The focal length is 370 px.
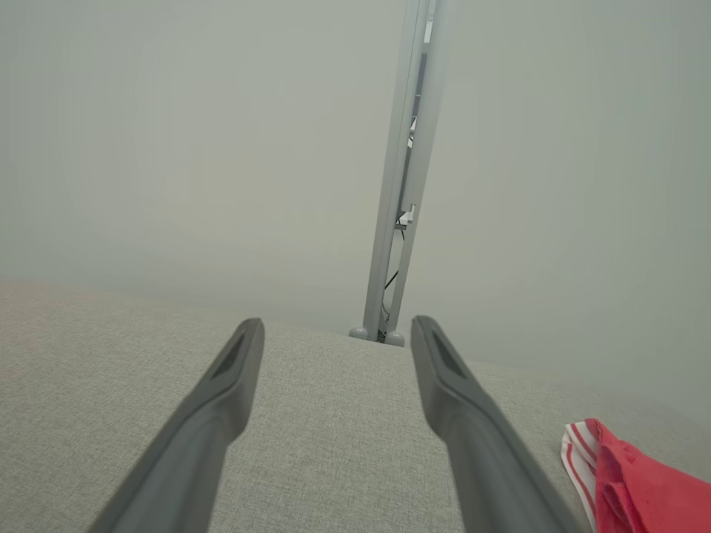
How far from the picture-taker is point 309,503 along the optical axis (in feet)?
0.71

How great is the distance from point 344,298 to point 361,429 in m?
0.46

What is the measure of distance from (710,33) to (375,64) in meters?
0.48

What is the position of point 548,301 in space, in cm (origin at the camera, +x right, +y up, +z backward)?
(35.0, -6.5, -68.2)

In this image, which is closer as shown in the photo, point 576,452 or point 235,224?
point 576,452

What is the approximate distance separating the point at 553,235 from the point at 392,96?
0.36 metres

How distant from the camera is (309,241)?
71.1 cm

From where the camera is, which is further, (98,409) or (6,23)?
(6,23)

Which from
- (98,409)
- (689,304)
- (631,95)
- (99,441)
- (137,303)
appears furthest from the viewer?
(689,304)

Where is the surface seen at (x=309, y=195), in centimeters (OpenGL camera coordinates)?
(-8.7, 13.2, -68.5)

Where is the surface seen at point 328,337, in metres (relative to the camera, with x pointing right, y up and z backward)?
(-0.034, -0.087, -0.447)

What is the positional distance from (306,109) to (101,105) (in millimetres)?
397

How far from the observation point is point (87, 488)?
0.20m

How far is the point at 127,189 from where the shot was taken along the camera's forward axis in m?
0.72

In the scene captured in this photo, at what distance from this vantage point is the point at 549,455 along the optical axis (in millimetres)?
291

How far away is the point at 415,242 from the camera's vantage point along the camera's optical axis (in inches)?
27.22

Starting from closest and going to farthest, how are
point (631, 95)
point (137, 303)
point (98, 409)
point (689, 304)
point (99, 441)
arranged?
point (99, 441), point (98, 409), point (137, 303), point (631, 95), point (689, 304)

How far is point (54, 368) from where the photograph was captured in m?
0.30

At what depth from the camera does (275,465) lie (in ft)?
0.78

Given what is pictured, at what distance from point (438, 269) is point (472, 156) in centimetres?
20.2

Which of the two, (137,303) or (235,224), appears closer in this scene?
(137,303)

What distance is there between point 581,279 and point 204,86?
29.32 inches

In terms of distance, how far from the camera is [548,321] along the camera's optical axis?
69.2 centimetres
